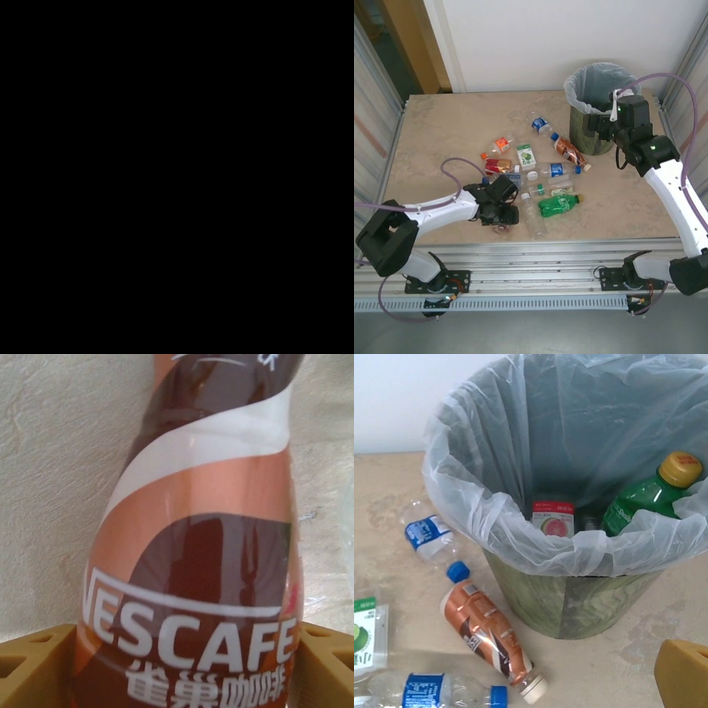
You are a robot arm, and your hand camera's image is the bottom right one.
[request] How should the jaws travel relative to themselves to get to the blue-label bottle @ 426,698?
1) 8.1 cm to the right, 22.8 cm down and 15.1 cm forward 2) 8.1 cm to the left, 22.8 cm down and 15.1 cm forward 3) 8.1 cm to the left, 22.8 cm up and 15.1 cm forward 4) 8.1 cm to the right, 22.8 cm up and 15.1 cm forward
[reply] 2) 8.1 cm to the left, 22.8 cm down and 15.1 cm forward
[request] Give the horizontal offset in the image from the fingertips to the lime-label bottle @ 356,634.
1) 18.8 cm to the right 2) 18.8 cm to the left
[reply] 2) 18.8 cm to the left
[request] Determine if the bin @ 564,607 is positioned left of the end effector.
1) Yes 2) No
[reply] 2) No
[request] Compute the distance along the gripper's forward axis from the finger tips to the bin @ 564,607.
1) 9.9 cm 2) 24.2 cm 3) 15.4 cm 4) 37.8 cm
[reply] 3) 15.4 cm
[request] How much more forward travel do the fingers need to be level with the lime-label bottle @ 356,634?
1) 23.0 cm 2) 44.6 cm
[reply] 1) 23.0 cm
